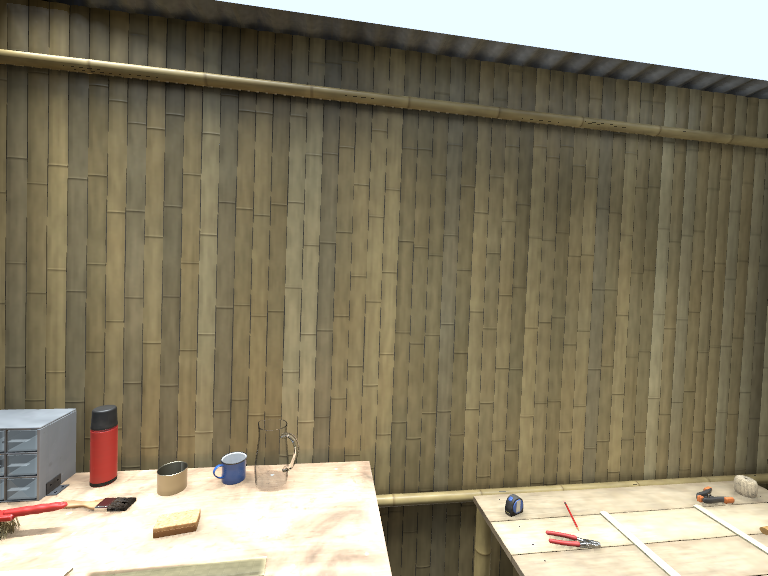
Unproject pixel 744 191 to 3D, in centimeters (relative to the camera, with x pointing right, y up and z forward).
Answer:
(180.2, 48.2, 173.0)

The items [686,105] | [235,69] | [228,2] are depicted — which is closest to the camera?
[228,2]

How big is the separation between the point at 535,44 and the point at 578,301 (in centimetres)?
110.7

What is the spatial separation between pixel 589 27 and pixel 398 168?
2.824 ft

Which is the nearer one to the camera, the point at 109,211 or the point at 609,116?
the point at 109,211

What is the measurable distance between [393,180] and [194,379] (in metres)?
1.148

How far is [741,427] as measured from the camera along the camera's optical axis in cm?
177.2

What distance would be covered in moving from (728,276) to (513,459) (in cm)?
141.7

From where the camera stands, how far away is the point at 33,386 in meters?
1.298

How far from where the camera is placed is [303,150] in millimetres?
1414

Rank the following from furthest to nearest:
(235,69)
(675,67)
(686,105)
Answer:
1. (686,105)
2. (675,67)
3. (235,69)

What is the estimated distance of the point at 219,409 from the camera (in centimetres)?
139.7

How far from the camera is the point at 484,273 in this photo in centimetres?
154.6

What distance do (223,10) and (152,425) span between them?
1.626 meters

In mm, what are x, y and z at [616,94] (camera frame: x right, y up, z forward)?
(1083, 901, 1612)

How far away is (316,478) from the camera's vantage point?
1288mm

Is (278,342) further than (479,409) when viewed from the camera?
No

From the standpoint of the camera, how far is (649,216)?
5.434 ft

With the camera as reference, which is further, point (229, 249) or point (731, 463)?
point (731, 463)

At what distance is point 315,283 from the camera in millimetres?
1438

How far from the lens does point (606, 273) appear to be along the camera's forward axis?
1635 mm

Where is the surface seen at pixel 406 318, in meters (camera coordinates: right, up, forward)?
(0.097, -0.132, 1.498)

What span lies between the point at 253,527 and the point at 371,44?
1807 millimetres
